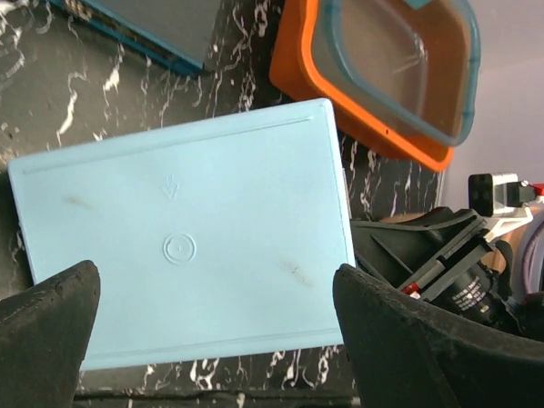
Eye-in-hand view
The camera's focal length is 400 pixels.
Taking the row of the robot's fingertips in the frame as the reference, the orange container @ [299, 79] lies above it.
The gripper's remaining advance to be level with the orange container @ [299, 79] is 0.383 m.
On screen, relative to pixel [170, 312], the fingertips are higher.
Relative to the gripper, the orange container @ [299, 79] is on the right.
